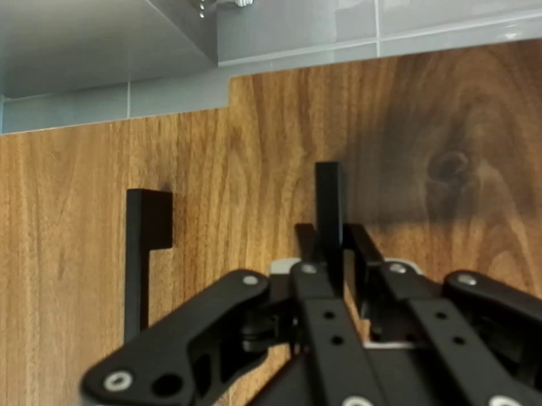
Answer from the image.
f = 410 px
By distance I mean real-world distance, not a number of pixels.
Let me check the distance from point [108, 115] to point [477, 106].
Best guess: 61.8 cm.
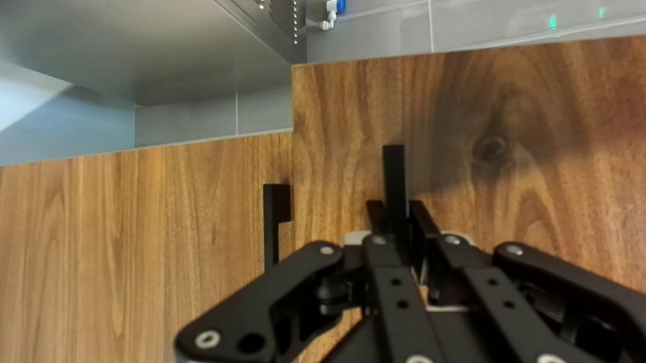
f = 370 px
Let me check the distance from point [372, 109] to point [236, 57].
Best guess: 45.2 cm.
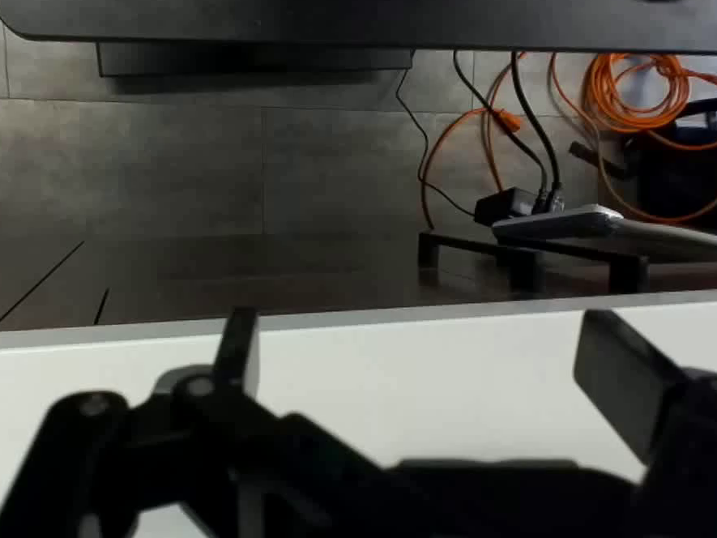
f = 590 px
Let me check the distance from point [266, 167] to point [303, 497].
Best guess: 118.8 cm.
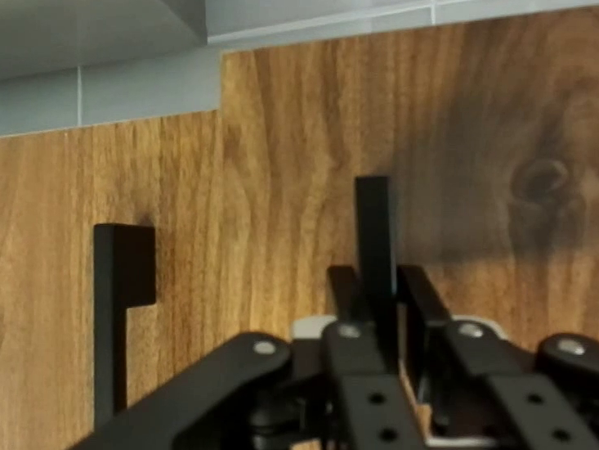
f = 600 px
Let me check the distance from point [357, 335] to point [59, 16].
Best guess: 51.9 cm.
